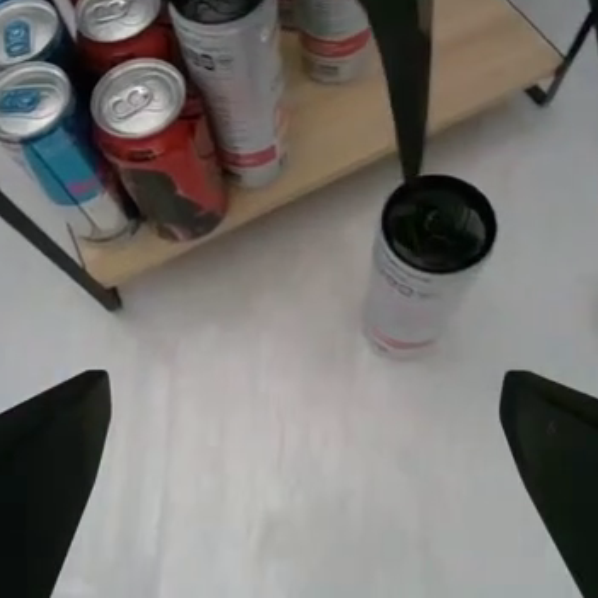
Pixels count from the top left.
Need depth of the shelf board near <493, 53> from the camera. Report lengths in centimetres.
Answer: About 43.3 cm
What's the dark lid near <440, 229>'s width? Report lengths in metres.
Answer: About 0.054 m
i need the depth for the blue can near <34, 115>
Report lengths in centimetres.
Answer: About 29.7 cm
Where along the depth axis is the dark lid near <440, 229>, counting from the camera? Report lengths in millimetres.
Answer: About 272 mm
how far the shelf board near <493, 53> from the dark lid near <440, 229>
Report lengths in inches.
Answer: About 9.7 in
